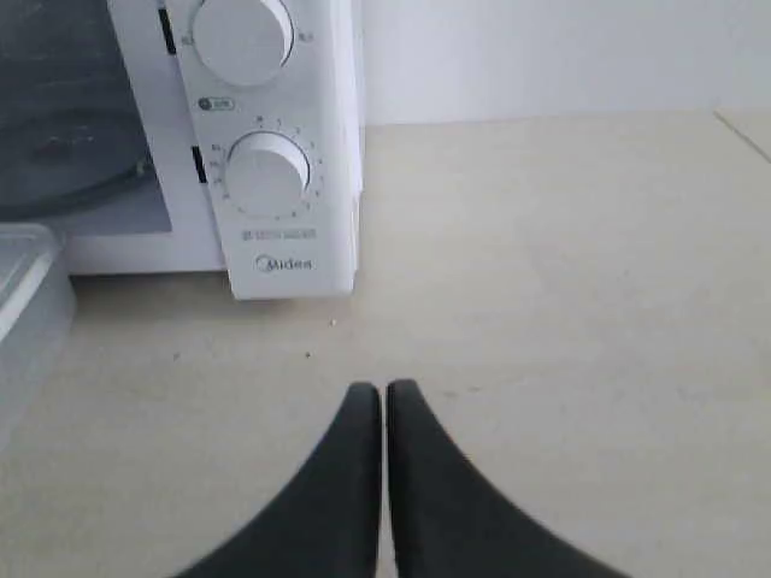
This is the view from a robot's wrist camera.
Is the microwave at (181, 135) on the left or right of the gripper as seen in the photo?
Answer:
Left
Is the white plastic container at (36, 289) on the left or right of the gripper as seen in the photo?
Answer:
Left
From the gripper's perspective, how far above or below its aim is the microwave? A rough figure will do.
Answer:
2 cm up
